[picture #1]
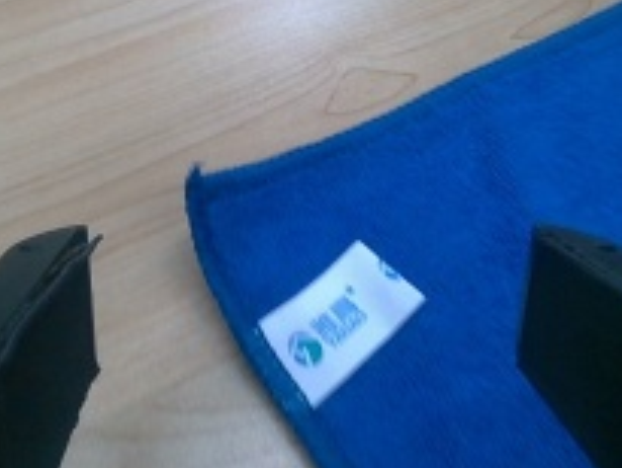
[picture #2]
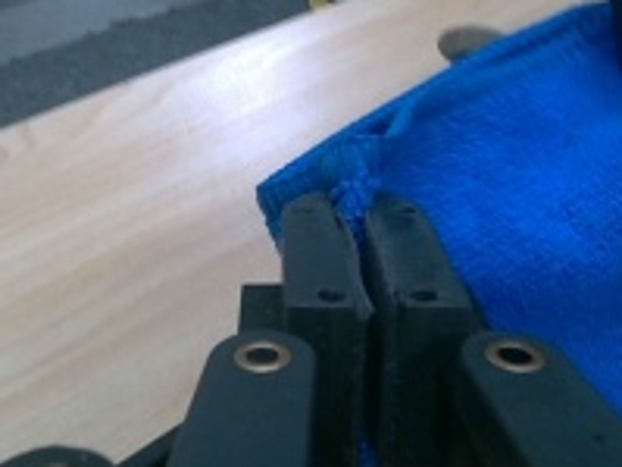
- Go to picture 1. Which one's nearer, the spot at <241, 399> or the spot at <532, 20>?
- The spot at <241, 399>.
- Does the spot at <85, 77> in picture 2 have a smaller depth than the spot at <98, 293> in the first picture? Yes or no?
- No.
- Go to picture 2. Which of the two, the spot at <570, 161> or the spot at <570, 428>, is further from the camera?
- The spot at <570, 161>.
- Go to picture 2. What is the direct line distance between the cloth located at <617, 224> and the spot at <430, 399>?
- About 7.6 cm.
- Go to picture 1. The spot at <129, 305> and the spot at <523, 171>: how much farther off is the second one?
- About 3.1 cm.
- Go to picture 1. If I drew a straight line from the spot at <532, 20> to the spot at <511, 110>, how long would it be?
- About 4.5 cm.
